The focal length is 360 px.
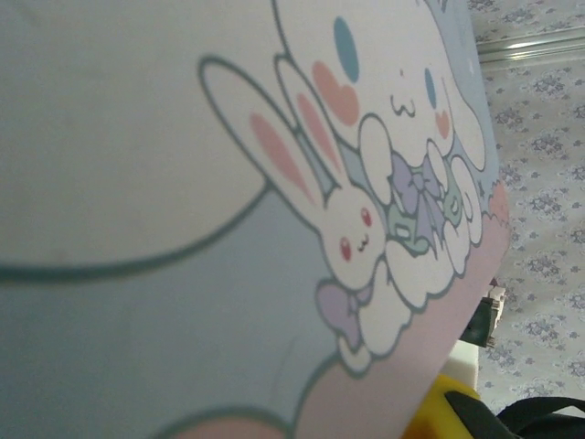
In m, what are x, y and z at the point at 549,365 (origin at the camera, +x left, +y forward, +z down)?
(-0.454, 0.636, 0.261)

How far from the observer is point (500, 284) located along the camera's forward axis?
0.685 m

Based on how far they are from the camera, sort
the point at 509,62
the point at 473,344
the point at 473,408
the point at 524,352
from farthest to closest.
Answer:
the point at 509,62
the point at 524,352
the point at 473,344
the point at 473,408

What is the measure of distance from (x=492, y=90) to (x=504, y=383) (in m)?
0.577

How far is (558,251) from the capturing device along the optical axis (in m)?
0.650

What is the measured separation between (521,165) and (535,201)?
74mm

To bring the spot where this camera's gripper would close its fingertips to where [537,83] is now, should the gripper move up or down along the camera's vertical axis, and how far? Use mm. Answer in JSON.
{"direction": "up", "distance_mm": 302}

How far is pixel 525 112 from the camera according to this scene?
70.0 cm

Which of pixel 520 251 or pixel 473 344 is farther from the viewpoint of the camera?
pixel 520 251

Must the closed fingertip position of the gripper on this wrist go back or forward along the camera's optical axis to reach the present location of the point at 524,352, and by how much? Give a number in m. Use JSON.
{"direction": "forward", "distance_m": 0.562}

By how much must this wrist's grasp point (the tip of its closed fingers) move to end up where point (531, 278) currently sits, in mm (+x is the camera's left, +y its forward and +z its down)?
(-437, 571, 74)

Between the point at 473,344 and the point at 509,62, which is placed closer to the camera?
the point at 473,344

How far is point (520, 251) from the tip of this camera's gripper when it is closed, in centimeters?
72.3

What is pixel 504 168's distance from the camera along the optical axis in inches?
27.82

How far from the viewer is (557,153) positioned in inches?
26.34

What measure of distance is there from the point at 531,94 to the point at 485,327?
710 mm

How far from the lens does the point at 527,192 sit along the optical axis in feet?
2.241

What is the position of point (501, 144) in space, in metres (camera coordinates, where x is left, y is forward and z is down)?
(-0.410, 0.713, -0.152)

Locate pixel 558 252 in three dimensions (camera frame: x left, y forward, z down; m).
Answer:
(-0.480, 0.650, 0.060)

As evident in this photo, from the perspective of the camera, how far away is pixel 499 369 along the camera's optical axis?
667 millimetres

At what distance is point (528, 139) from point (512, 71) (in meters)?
0.146

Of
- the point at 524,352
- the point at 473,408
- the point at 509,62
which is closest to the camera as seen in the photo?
the point at 473,408

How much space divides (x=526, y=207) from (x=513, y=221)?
37 millimetres

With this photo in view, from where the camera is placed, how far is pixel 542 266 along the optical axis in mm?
659

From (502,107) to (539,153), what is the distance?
0.388ft

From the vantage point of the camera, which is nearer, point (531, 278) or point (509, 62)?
point (531, 278)

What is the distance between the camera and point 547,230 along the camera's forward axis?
2.171ft
